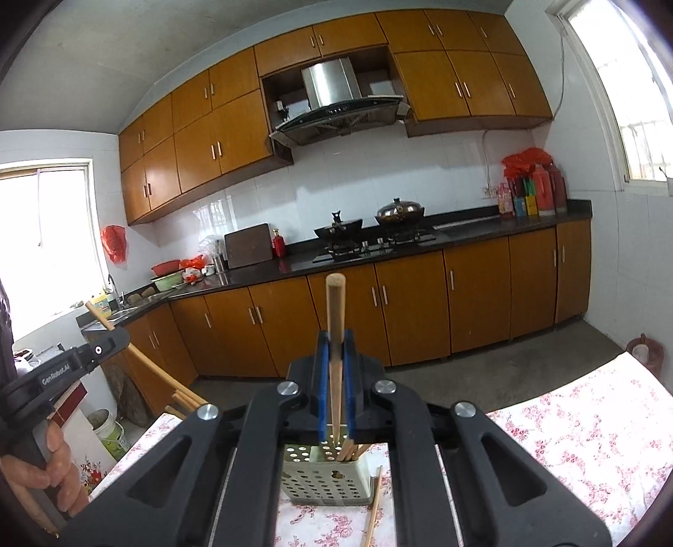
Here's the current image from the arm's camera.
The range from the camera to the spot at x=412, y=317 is 1378 mm.
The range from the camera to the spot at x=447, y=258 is 1265 mm.
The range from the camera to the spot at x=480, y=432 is 52 mm.
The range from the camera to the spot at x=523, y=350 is 1245 mm.
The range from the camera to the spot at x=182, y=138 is 1498 mm.
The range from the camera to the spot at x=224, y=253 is 2027 mm.
